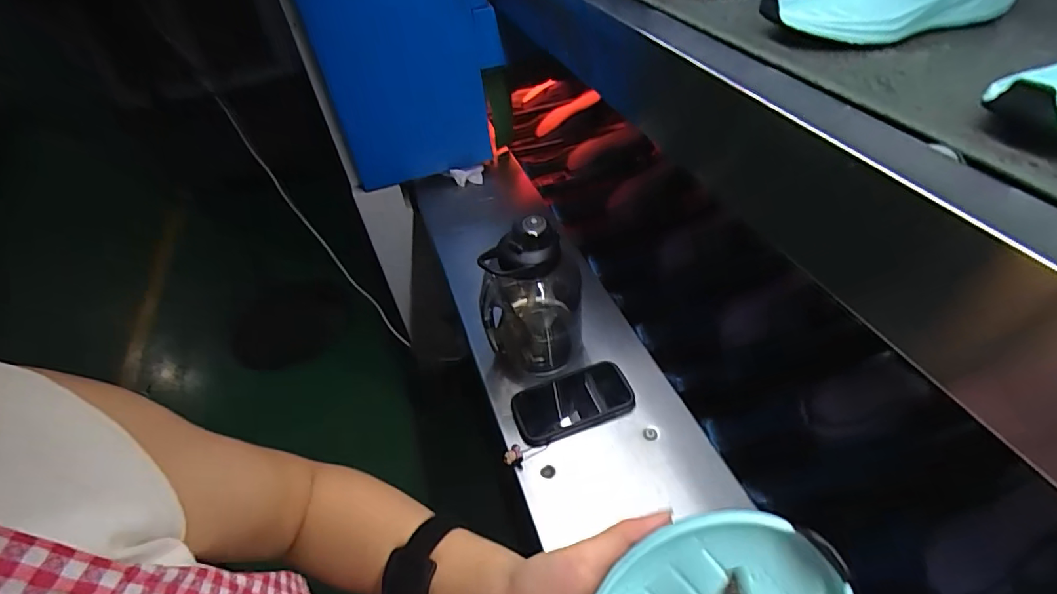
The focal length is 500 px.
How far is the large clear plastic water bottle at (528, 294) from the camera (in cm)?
68.2
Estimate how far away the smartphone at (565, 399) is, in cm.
67.7
